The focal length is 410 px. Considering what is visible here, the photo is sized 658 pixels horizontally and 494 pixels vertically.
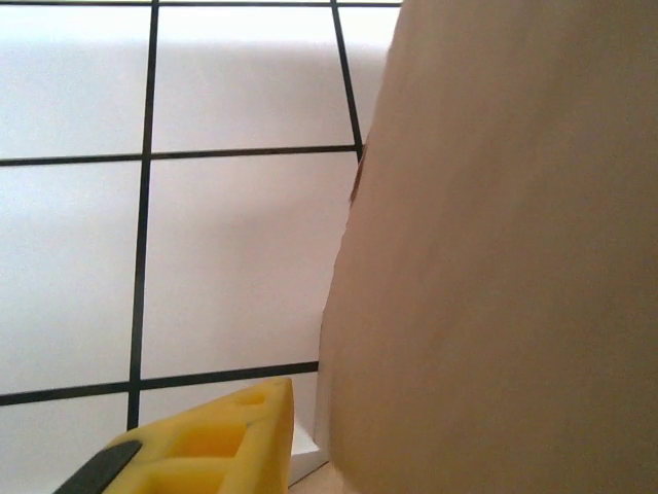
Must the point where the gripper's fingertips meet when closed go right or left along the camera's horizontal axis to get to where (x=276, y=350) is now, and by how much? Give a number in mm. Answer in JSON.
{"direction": "left", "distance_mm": 21}

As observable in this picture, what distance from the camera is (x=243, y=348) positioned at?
0.158 m

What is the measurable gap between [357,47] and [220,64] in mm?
75

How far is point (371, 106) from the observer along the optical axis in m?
0.208

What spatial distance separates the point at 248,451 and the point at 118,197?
0.149 m

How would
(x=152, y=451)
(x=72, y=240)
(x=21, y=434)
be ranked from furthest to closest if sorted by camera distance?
(x=72, y=240), (x=21, y=434), (x=152, y=451)

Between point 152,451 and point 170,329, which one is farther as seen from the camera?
point 170,329

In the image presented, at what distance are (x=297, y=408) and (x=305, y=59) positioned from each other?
17.3cm

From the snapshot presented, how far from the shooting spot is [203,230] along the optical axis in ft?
0.572

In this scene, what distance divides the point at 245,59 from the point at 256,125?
1.70 inches

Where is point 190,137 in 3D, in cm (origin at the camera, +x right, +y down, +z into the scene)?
(-6.4, -5.3, 19.1)

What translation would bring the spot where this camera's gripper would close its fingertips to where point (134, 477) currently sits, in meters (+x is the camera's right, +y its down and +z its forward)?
(-0.028, -0.003, -0.038)

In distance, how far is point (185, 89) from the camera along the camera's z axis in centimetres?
20.2

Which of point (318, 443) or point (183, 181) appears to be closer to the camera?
point (318, 443)

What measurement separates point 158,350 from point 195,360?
0.015m

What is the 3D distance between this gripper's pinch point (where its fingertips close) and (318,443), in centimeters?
6.9

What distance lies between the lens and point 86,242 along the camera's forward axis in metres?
0.168

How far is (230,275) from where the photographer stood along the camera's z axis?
0.552 feet

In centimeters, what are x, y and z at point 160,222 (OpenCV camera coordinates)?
(-7.1, -1.1, 17.4)

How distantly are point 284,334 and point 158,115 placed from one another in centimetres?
12.2

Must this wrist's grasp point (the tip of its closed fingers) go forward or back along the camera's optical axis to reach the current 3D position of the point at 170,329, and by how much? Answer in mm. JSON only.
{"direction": "forward", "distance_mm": 64}

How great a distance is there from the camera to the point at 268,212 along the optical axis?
18.0 centimetres

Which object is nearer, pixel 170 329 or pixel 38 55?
pixel 170 329

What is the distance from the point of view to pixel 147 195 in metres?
0.178

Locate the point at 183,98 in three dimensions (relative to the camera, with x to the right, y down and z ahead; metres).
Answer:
(-0.071, -0.074, 0.199)

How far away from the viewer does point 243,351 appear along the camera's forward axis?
0.157 meters

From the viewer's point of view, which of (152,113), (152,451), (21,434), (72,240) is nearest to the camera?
(152,451)
